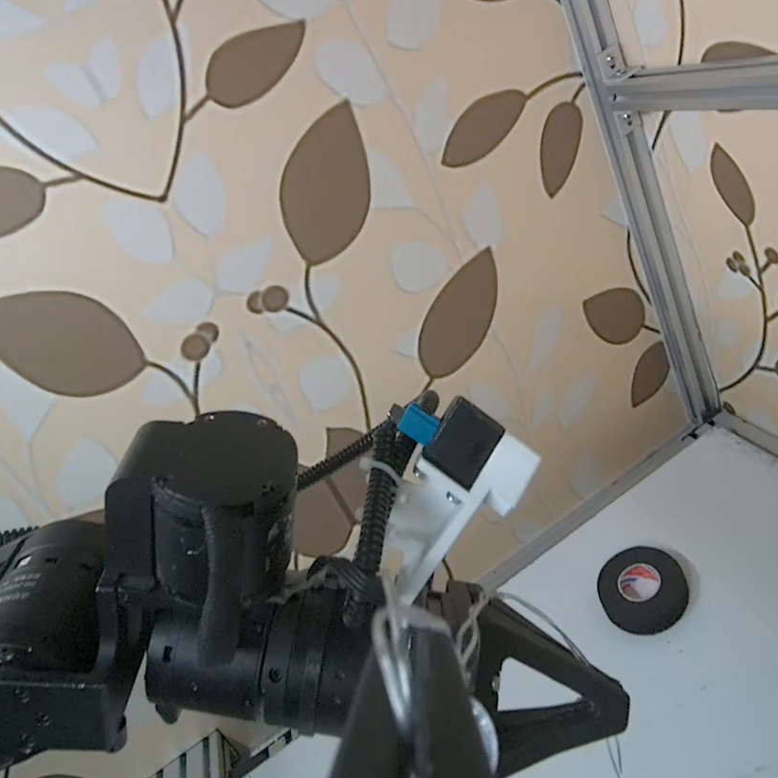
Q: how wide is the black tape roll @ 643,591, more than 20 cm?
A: No
